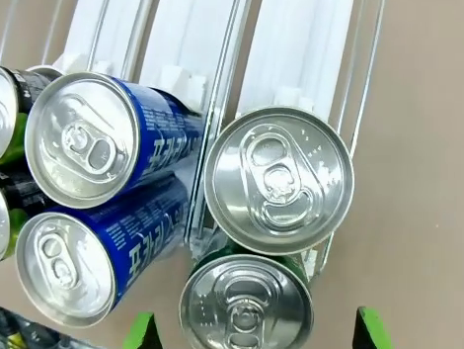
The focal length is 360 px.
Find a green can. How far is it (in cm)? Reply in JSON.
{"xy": [246, 305], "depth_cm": 12.9}
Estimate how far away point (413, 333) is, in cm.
28.7
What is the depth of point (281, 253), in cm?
12.5
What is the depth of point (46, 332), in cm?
45.0
